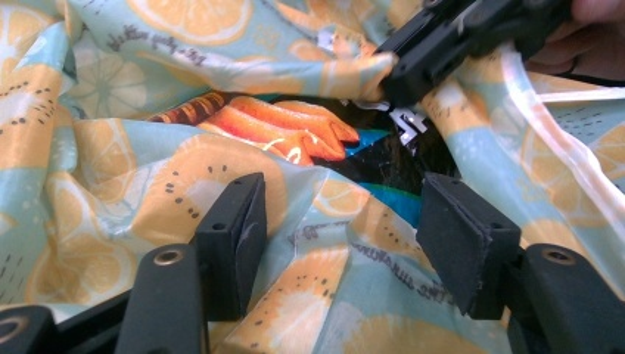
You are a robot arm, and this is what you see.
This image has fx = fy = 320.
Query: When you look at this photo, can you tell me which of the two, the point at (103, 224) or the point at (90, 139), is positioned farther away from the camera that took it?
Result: That would be the point at (90, 139).
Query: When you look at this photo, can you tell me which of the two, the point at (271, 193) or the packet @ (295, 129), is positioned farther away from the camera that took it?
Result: That would be the packet @ (295, 129).
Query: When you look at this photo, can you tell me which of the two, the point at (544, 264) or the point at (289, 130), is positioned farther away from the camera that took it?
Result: That would be the point at (289, 130).
